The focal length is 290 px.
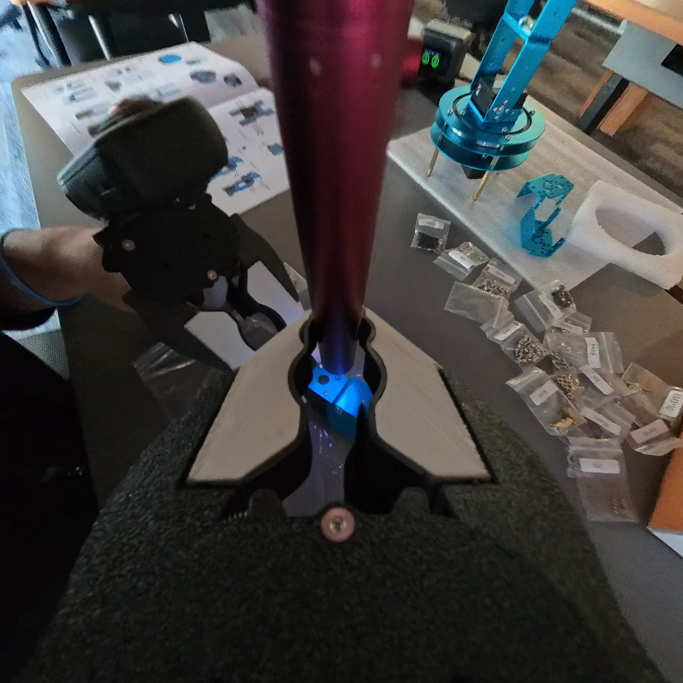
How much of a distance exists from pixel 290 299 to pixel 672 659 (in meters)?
0.349

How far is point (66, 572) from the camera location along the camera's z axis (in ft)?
0.625

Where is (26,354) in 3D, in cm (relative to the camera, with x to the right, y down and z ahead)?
(-24.8, 1.0, 22.6)

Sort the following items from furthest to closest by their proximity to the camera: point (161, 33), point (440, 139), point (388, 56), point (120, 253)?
point (161, 33)
point (440, 139)
point (120, 253)
point (388, 56)

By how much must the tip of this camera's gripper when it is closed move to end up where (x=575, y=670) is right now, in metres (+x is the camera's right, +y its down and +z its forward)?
(0.031, 0.058, -0.115)

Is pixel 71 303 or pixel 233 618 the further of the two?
pixel 71 303

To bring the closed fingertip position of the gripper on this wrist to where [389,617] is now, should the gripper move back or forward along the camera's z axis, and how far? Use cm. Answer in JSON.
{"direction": "back", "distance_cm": 11.1}

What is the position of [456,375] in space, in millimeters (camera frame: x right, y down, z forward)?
(108, 31, 268)

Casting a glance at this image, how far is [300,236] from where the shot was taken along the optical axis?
7.3 centimetres

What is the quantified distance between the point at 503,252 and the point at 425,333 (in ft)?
0.489

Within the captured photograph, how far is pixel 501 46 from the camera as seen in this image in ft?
0.970

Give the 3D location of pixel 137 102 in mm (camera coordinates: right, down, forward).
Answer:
(-66, -77, 92)

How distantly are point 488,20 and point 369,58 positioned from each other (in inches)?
90.63

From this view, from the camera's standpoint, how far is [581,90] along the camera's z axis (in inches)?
82.88

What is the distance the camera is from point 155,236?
0.165 m

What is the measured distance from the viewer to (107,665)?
0.037 metres

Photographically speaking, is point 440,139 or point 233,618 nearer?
point 233,618

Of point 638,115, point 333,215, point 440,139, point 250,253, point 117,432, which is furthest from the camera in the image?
point 638,115

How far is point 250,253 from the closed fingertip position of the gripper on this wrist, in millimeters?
90

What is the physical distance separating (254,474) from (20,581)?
23.1cm

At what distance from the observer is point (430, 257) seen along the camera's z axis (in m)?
0.330

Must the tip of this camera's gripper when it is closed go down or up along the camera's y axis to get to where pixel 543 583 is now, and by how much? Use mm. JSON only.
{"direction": "down", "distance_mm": 53}

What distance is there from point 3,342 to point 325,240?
288 millimetres

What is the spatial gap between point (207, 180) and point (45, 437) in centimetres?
22.8

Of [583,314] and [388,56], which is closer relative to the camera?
[388,56]

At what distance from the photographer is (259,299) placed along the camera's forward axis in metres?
0.199

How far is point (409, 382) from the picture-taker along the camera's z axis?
0.292ft
